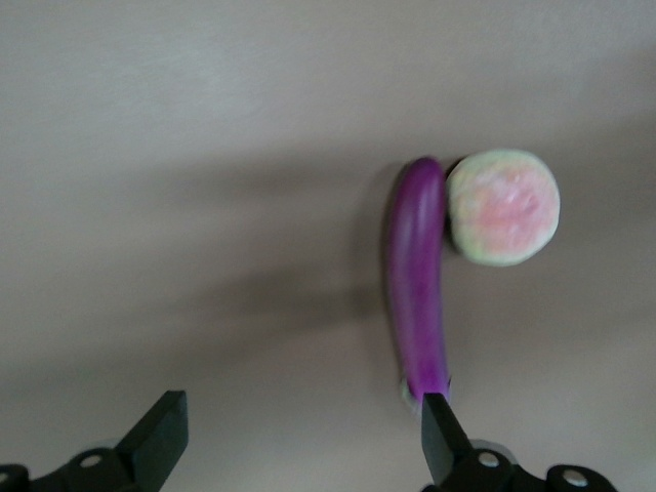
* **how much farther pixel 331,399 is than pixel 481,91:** 5.2 cm.
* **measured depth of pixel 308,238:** 29.1 cm.
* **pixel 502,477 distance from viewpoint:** 9.7 cm.
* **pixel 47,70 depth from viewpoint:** 22.7 cm.
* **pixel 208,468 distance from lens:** 33.2 cm.
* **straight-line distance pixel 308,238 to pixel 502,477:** 21.3 cm.
